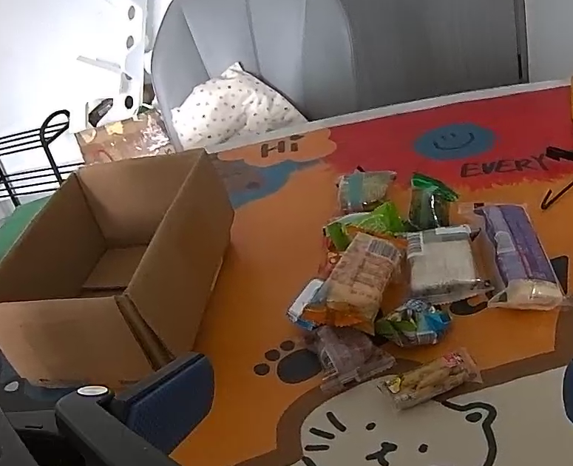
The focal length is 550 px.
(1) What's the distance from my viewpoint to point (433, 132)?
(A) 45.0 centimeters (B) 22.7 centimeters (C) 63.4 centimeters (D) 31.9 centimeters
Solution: C
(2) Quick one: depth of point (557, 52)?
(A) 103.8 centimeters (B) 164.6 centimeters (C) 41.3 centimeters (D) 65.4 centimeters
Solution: B
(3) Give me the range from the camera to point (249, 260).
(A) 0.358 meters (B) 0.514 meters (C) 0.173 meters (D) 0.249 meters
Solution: B
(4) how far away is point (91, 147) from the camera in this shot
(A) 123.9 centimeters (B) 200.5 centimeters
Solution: B
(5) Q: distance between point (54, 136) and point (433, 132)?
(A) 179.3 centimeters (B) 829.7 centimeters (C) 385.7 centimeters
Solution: A
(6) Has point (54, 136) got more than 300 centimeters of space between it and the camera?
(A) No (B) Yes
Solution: A
